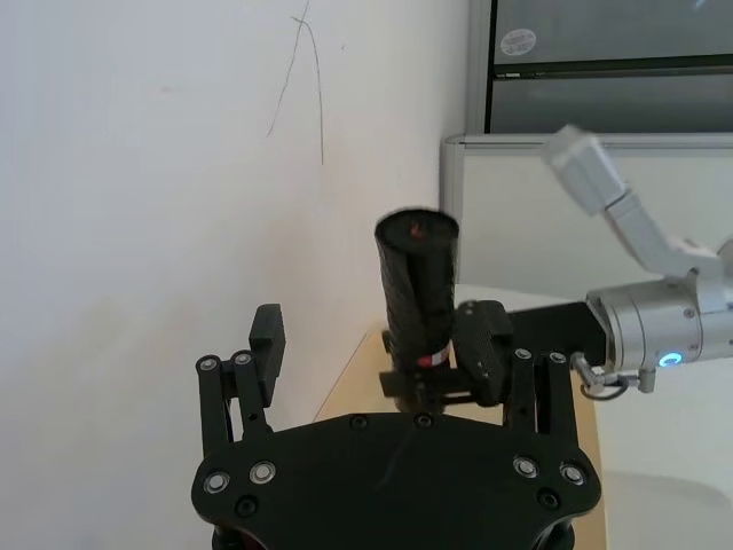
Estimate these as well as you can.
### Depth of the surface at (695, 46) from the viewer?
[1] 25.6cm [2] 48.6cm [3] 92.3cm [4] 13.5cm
3

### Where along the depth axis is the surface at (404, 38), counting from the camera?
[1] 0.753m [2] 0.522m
2

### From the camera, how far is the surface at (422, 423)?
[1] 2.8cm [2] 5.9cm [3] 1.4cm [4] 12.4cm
4

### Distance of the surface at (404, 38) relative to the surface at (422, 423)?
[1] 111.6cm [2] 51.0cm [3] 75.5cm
2

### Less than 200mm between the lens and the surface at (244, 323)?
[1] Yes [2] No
2

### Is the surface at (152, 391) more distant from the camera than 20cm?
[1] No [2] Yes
2

